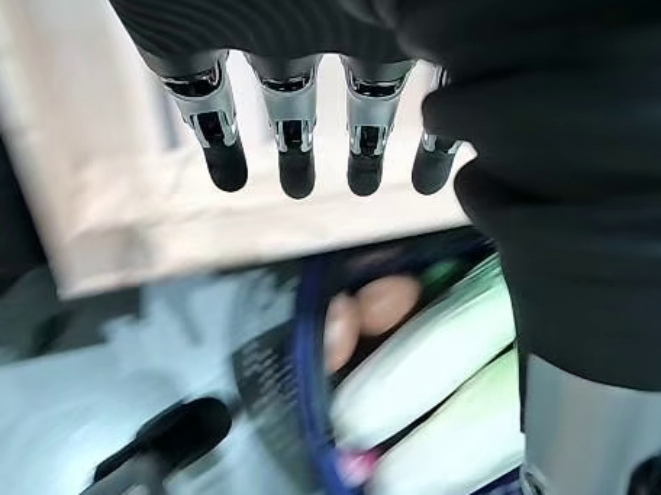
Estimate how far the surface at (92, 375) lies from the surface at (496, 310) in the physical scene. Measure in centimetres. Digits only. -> 52.4
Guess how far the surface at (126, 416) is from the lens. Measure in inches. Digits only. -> 23.9
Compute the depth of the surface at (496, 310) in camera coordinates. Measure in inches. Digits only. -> 17.7
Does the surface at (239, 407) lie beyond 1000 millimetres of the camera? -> No
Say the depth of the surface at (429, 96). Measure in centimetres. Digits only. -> 6.7
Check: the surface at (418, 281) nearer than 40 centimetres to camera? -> No
